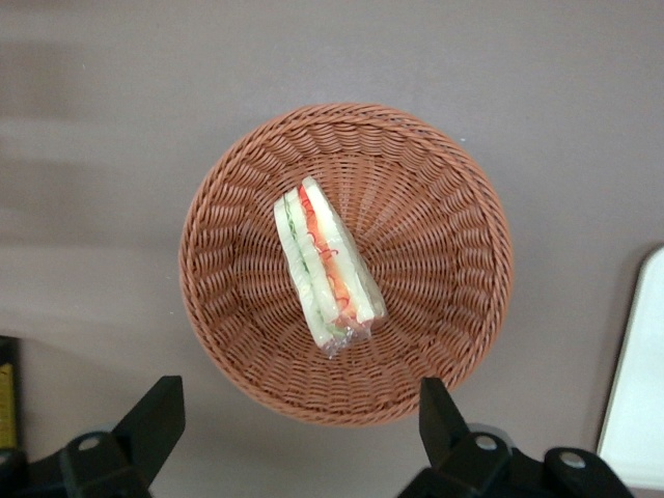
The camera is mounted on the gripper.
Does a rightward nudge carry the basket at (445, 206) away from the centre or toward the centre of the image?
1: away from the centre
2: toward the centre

1: away from the centre

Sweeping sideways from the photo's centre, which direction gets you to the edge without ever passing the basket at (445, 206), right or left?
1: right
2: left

2: left

